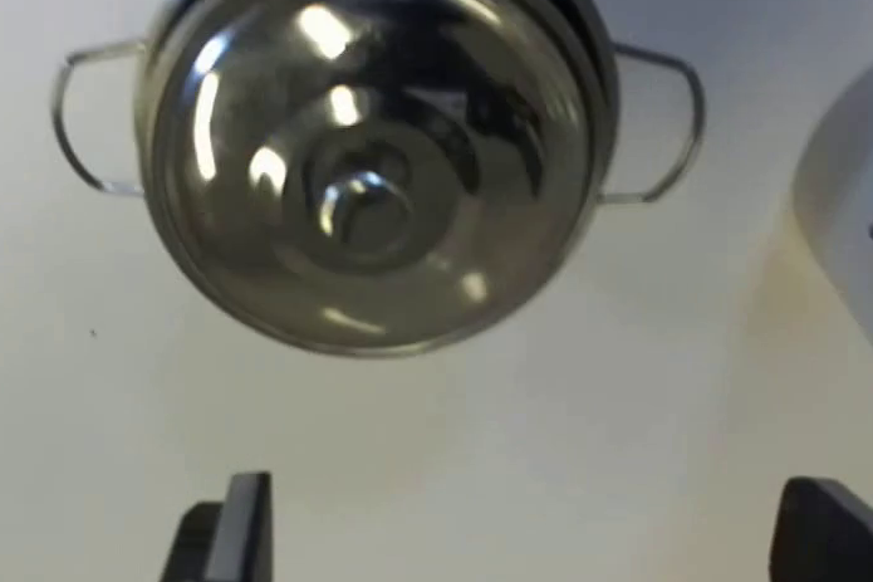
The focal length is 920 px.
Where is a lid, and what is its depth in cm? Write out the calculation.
Pixel: (287, 62)
Opposite edges: (143, 152), (598, 152)
Apparent span = 598 − 143 = 455 px
True span ≈ 9.0 cm
Depth = focal length × true span ÷ apparent span = 920 × 9.0 ÷ 455 = 18.2 cm
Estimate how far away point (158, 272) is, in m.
0.290
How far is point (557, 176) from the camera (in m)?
0.183
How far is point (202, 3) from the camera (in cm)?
16.8
